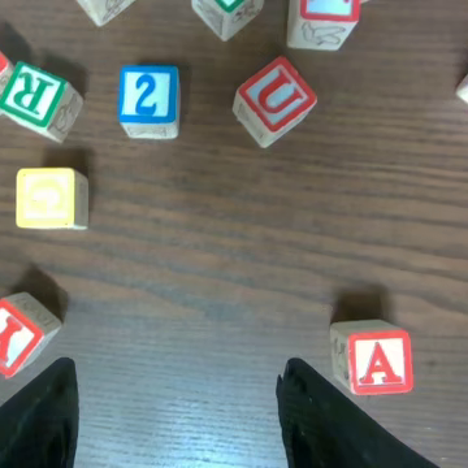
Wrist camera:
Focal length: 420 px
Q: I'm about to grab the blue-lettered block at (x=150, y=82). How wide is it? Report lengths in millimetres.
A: 31
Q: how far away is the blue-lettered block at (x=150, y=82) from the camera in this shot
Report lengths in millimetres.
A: 215
